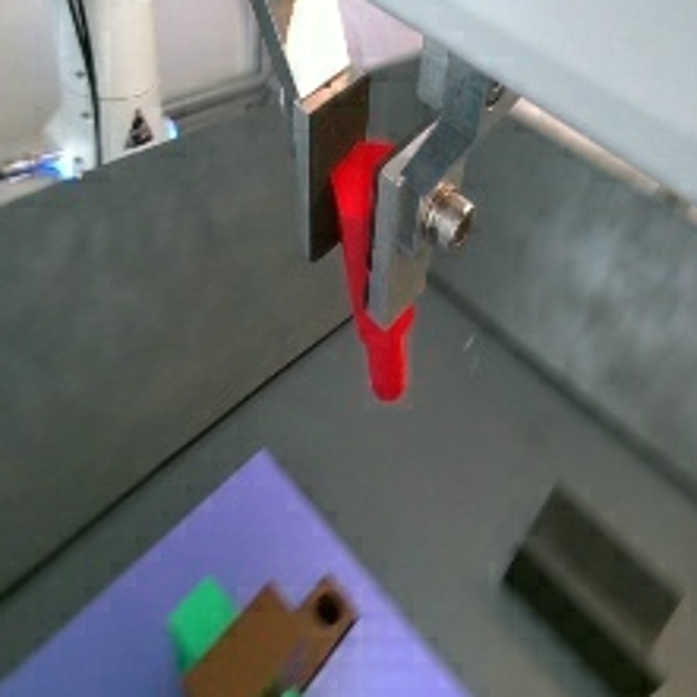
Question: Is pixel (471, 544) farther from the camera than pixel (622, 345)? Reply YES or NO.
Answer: NO

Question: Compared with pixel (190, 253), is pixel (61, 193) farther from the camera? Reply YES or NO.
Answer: NO

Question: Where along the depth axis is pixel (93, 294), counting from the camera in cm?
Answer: 41.6

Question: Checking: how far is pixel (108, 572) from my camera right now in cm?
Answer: 39.1

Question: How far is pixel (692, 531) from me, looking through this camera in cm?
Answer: 51.7

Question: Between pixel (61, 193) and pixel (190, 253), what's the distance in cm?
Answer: 11.7

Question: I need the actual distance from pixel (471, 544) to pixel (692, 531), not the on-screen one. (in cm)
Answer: 24.5

